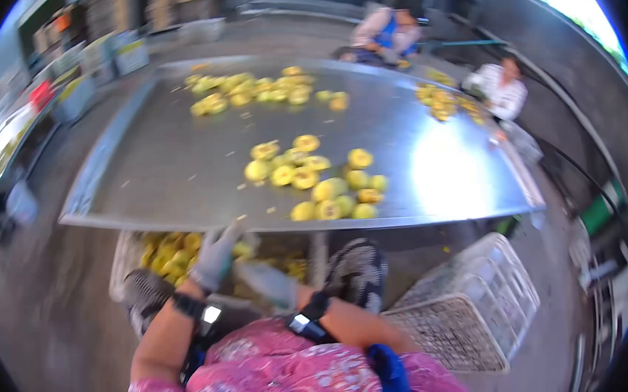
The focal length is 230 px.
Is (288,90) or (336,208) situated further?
(288,90)

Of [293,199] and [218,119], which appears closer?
[293,199]

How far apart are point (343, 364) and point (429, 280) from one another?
67.5 cm

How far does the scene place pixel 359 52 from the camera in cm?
125.7

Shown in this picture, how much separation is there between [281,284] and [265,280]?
28mm

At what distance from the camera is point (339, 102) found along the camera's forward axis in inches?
37.27

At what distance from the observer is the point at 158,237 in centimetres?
69.8

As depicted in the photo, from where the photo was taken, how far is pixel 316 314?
34.8 cm

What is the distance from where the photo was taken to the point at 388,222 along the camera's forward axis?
0.621 meters

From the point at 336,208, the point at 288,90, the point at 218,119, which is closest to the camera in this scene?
the point at 336,208

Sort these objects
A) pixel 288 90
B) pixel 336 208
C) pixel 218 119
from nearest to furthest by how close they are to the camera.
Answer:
pixel 336 208 < pixel 218 119 < pixel 288 90

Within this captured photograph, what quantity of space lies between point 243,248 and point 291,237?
0.525 meters

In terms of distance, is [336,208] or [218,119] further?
[218,119]

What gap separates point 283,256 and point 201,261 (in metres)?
0.565

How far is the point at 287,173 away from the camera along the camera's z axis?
0.618 meters

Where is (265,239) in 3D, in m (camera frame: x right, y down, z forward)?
(-0.203, 0.183, 0.924)

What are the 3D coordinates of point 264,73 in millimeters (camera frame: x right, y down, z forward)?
(-270, -680, 1109)

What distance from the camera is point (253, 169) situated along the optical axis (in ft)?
2.113

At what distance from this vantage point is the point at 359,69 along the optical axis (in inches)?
60.18

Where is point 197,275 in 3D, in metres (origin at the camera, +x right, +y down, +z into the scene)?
(-0.201, 0.139, 0.341)

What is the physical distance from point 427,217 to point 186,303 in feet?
2.302

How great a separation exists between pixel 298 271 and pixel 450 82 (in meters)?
1.835

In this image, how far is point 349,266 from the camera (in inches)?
18.26
